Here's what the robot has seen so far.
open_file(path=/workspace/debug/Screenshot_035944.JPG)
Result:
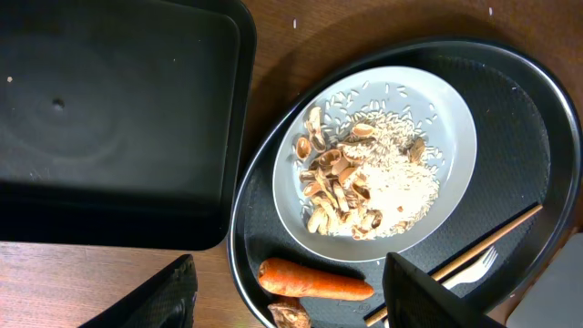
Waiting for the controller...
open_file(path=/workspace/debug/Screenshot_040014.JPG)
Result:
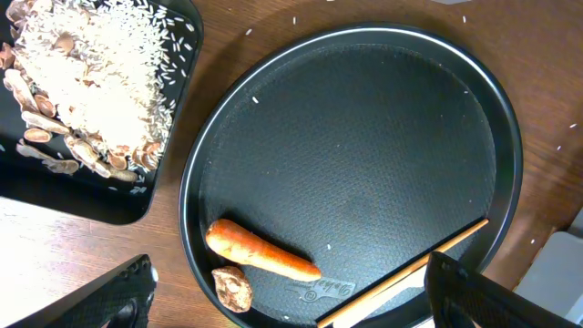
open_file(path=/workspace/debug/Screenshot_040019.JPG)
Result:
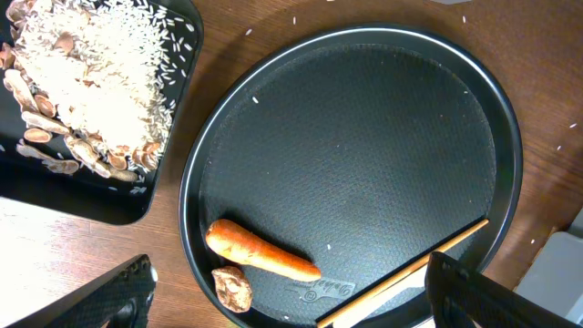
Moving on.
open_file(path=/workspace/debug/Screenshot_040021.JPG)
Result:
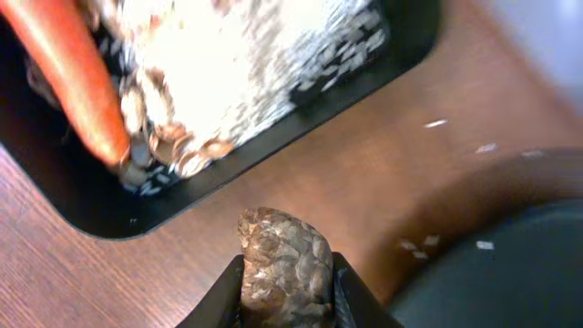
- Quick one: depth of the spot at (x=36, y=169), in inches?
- 5.0 inches.
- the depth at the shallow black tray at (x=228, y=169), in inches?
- 6.4 inches.
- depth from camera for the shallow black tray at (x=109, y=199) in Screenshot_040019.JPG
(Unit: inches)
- 10.5 inches.
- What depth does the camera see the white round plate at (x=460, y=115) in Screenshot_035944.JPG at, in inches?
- 10.0 inches.
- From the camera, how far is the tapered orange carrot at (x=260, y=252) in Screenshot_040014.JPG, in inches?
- 11.4 inches.
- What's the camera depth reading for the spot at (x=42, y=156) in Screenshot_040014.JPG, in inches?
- 9.9 inches.
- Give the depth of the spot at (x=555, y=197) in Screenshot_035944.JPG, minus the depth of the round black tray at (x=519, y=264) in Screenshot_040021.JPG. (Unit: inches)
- 4.5 inches.
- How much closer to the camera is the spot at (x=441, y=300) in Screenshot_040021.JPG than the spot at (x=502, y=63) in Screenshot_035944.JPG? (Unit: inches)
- 2.0 inches.
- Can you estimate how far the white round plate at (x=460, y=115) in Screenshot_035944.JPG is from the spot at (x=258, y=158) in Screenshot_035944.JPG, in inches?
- 7.0 inches.
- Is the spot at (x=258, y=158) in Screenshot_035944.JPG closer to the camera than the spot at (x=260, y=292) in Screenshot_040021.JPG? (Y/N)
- N.
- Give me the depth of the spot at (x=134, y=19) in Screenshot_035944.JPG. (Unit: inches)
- 8.0 inches.
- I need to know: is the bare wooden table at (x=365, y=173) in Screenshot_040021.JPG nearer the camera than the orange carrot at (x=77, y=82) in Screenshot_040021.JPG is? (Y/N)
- N.
